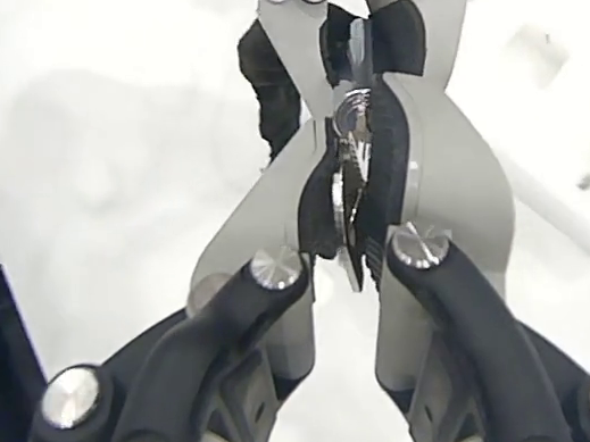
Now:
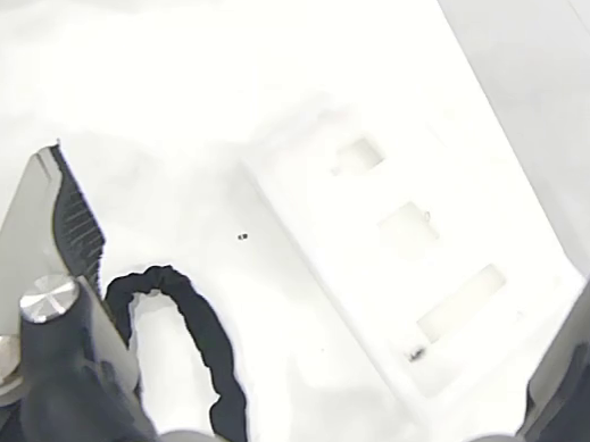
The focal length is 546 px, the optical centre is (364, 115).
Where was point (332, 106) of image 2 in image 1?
out of view
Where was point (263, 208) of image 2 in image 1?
hidden
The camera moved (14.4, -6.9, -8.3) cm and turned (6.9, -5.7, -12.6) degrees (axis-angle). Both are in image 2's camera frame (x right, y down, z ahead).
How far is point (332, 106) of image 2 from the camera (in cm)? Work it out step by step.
In image 1: out of view, so can't triangulate
Depth by eye ≈ 58.7 cm
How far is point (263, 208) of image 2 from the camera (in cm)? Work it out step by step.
In image 1: hidden, so can't triangulate
Depth by eye ≈ 56.0 cm
